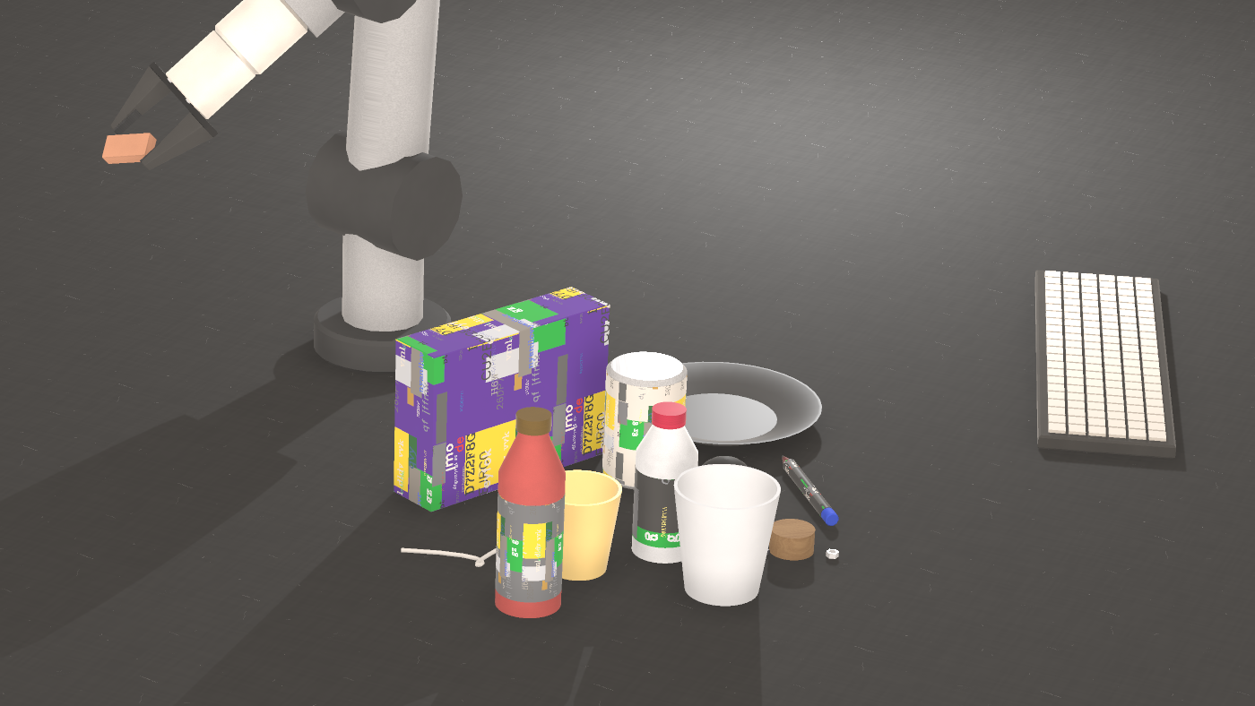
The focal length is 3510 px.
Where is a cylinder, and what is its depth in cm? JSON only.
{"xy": [791, 539], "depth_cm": 308.9}
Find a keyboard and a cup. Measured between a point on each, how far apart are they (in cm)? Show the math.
Keyboard: pixel (1102, 365), depth ≈ 349.3 cm
Cup: pixel (588, 523), depth ≈ 301.4 cm
Gap in the image plane ≈ 52.3 cm
Depth gap = 349.3 - 301.4 = 47.9 cm
Straight-line distance = √(gap in the image plane² + depth gap²) = √(52.3² + 47.9²) = 70.9 cm
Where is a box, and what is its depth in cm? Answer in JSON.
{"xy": [486, 389], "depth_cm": 315.4}
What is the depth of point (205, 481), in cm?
319.8
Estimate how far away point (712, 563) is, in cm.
298.9
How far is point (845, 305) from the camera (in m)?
3.65
